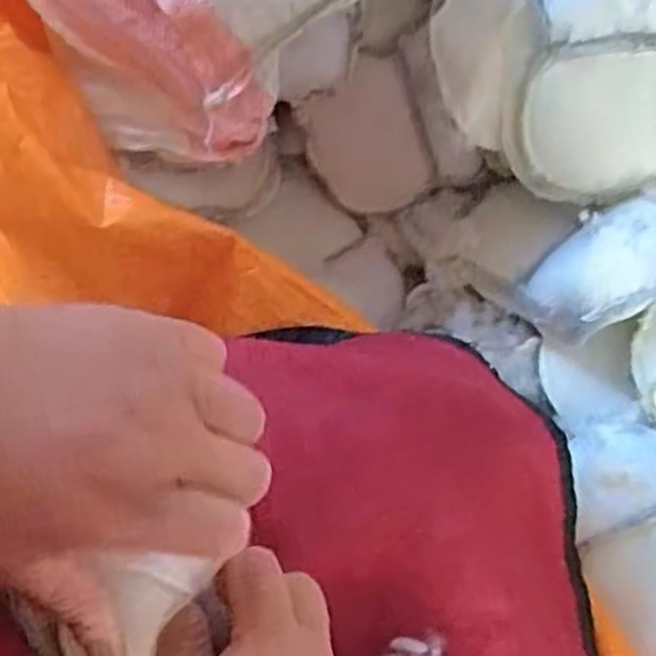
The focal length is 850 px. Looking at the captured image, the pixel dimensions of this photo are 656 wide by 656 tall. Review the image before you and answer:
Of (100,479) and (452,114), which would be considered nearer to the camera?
(100,479)

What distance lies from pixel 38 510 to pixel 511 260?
457 mm

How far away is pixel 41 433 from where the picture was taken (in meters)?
0.271

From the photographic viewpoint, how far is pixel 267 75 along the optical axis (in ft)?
1.843

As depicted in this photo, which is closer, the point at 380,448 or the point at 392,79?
the point at 380,448

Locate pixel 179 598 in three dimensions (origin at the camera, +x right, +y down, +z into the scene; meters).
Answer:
(-0.056, 0.102, 0.317)

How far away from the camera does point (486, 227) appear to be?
2.164 ft

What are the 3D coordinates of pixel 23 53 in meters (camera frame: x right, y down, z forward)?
(-0.206, -0.185, 0.568)

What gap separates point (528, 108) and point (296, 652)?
1.311ft

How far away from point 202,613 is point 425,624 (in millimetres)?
159

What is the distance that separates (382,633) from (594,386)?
27.0 centimetres

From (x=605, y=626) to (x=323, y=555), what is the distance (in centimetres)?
20.7

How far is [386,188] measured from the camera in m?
0.727

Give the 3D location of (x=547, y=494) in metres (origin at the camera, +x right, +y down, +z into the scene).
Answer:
(0.121, 0.092, 0.471)

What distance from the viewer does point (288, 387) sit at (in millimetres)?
438

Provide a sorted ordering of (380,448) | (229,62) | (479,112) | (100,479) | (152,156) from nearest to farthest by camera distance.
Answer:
(100,479), (380,448), (229,62), (479,112), (152,156)

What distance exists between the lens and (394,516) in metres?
0.431

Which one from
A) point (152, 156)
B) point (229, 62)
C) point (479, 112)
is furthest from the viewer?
point (152, 156)

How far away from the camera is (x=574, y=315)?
0.603m

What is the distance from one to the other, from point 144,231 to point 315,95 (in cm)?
19.2

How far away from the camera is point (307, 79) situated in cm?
64.7

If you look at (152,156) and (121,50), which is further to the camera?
(152,156)

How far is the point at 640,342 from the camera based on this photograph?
610 millimetres
